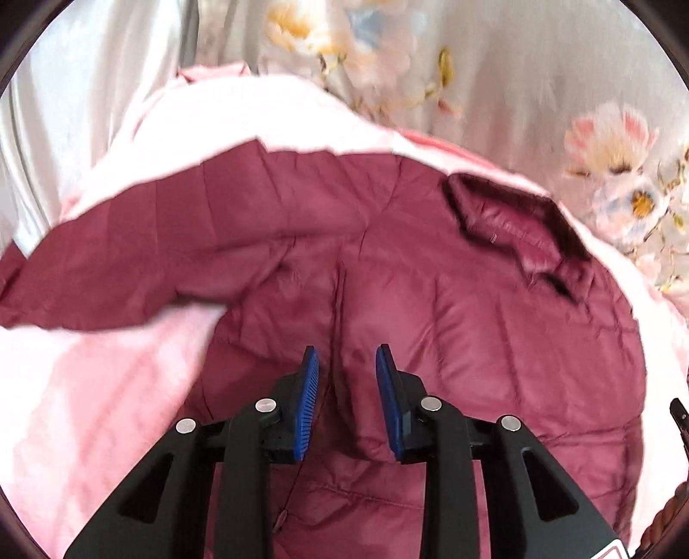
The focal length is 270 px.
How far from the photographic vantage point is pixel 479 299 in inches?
8.92

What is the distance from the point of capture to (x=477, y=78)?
27.3 cm

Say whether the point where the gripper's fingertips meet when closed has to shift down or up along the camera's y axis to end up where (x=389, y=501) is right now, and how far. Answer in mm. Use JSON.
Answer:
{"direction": "down", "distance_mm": 93}

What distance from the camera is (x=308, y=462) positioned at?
133 millimetres

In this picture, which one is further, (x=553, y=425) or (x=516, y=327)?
(x=516, y=327)

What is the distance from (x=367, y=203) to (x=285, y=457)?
24.4 cm

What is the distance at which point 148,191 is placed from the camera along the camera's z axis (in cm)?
21.7

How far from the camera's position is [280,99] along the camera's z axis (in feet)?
1.02

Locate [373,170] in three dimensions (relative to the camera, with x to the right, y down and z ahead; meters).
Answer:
(0.032, -0.138, 0.290)

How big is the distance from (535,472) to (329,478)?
0.12m

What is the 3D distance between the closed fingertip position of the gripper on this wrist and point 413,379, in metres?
0.04

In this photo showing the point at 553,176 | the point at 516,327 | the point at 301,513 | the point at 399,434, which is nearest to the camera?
the point at 399,434

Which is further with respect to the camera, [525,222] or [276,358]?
[525,222]

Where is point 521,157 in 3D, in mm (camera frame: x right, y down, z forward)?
(313, -234, 357)

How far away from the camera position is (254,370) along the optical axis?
6.33 inches

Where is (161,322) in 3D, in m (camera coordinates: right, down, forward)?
(-0.152, 0.028, 0.181)

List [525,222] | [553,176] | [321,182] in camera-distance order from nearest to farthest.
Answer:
[321,182] → [525,222] → [553,176]

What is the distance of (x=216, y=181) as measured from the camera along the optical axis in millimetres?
223

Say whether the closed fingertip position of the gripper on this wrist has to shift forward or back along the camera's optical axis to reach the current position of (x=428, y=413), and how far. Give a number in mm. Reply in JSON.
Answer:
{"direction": "back", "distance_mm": 59}

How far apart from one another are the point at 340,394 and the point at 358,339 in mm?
43

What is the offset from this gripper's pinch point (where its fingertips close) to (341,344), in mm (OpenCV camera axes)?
(-3, 4, 51)

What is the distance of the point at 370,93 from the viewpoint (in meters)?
0.39

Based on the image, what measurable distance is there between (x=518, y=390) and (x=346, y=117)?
17.20 inches

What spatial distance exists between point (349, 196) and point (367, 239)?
0.180ft

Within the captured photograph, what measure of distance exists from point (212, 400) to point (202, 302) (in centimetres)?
8.7

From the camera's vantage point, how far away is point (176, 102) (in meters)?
0.28

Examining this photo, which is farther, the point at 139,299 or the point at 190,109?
the point at 190,109
